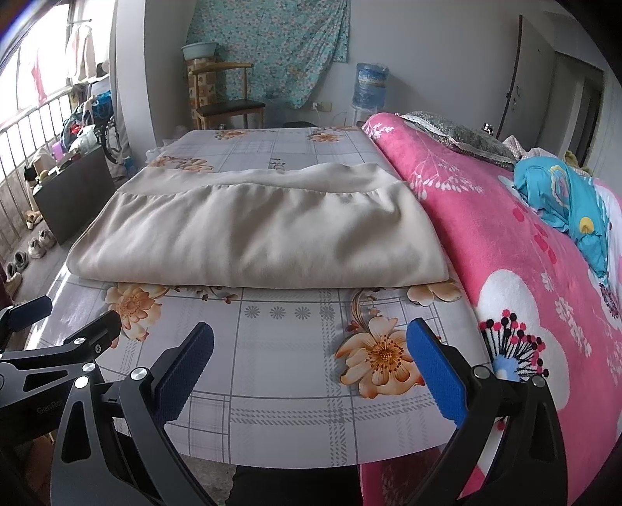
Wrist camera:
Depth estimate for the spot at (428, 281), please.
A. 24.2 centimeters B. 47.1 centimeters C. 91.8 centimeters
A. 24.2 centimeters
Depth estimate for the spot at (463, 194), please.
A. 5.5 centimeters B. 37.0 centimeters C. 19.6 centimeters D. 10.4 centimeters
B. 37.0 centimeters
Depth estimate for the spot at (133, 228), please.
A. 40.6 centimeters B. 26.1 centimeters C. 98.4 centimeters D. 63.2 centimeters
B. 26.1 centimeters
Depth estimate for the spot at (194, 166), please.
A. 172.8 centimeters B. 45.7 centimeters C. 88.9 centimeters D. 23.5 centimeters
B. 45.7 centimeters
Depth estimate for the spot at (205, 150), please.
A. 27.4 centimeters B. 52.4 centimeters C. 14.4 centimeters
B. 52.4 centimeters
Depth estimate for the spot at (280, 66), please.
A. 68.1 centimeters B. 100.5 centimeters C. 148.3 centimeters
C. 148.3 centimeters
